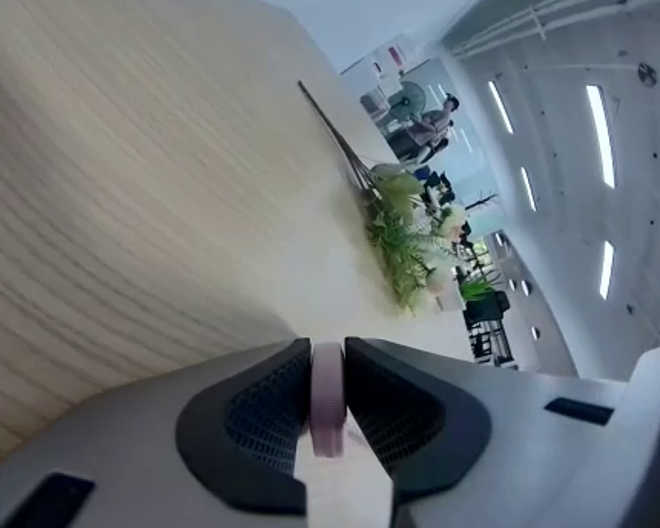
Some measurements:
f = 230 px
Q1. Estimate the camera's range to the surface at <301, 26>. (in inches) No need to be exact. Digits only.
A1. 17

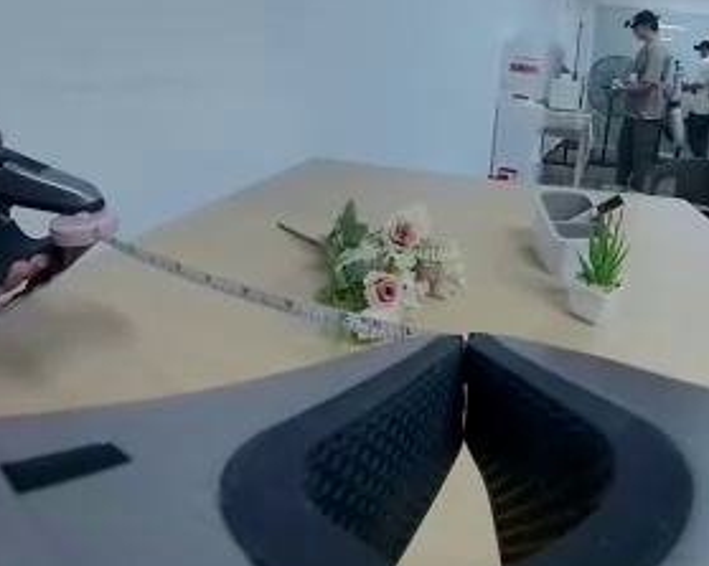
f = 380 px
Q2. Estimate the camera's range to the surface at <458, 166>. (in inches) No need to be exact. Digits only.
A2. 79

